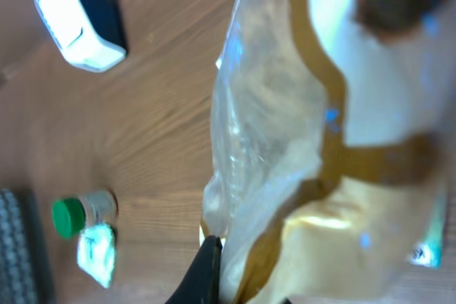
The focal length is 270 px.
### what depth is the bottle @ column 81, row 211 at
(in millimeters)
approximately 448 mm

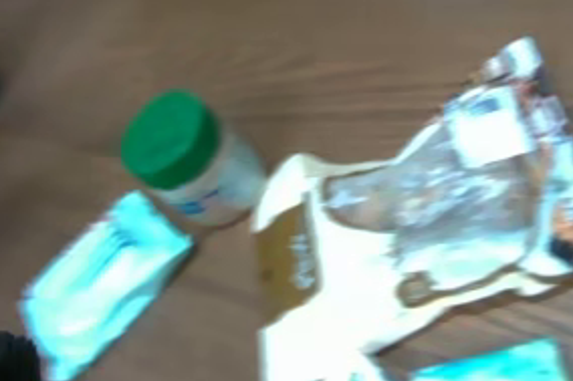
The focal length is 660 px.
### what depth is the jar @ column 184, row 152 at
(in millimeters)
approximately 408 mm

